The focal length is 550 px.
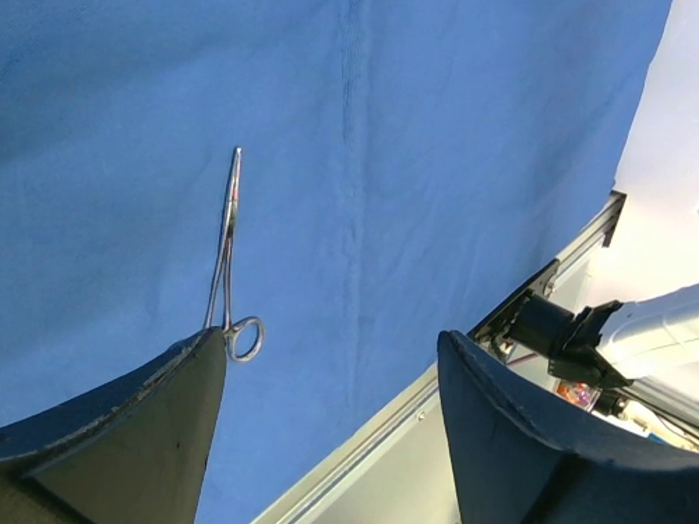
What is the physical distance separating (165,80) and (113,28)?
0.026 meters

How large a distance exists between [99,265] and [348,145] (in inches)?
5.71

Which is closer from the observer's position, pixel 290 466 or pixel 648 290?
pixel 290 466

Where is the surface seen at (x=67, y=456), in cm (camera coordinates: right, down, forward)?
(-3.5, 2.4, 6.7)

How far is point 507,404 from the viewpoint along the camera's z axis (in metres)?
0.090

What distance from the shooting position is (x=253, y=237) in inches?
10.97

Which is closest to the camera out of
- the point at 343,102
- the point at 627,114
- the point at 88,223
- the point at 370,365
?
the point at 88,223

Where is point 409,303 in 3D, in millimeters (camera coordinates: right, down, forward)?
(48, 33, 437)

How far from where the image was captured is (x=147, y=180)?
221 millimetres

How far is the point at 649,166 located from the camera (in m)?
0.772

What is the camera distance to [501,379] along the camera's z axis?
0.338ft

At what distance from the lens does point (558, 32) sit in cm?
43.6

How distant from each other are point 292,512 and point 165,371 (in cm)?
38.9

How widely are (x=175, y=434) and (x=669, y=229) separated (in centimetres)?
85.0

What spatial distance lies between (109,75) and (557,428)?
18.5 cm

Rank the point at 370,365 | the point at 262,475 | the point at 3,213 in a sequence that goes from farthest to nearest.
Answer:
1. the point at 370,365
2. the point at 262,475
3. the point at 3,213

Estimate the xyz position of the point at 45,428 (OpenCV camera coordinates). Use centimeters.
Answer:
(-4.5, 2.4, 7.9)

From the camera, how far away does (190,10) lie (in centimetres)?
20.5

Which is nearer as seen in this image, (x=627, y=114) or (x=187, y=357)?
(x=187, y=357)

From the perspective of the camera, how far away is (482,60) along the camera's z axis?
36.9cm

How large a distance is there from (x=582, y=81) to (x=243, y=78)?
15.49 inches

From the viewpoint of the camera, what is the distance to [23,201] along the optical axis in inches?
7.43

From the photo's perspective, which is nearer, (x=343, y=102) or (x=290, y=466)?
(x=343, y=102)
